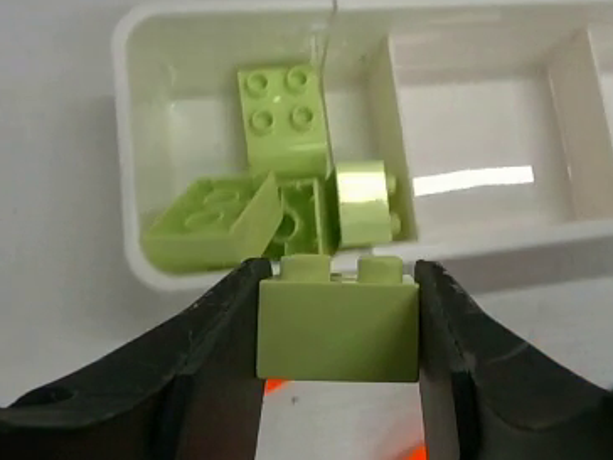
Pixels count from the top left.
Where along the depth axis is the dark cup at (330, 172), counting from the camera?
There isn't a dark cup in this view.
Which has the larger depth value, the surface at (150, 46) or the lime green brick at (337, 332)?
The surface at (150, 46).
